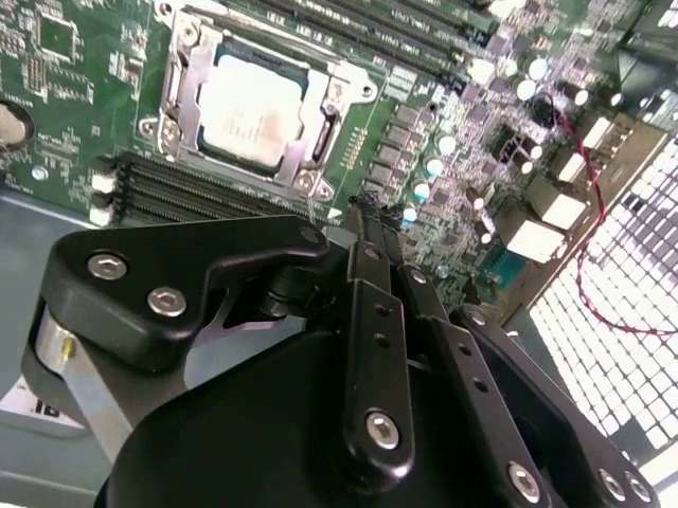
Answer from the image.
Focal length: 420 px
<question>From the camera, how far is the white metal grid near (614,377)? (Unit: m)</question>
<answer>0.155 meters.</answer>
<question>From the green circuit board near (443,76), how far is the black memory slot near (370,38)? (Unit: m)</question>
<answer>0.036 meters.</answer>
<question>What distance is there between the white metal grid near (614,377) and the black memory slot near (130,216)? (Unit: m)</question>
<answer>0.241 meters.</answer>
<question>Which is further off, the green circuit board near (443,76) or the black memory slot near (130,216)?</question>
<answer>The black memory slot.</answer>
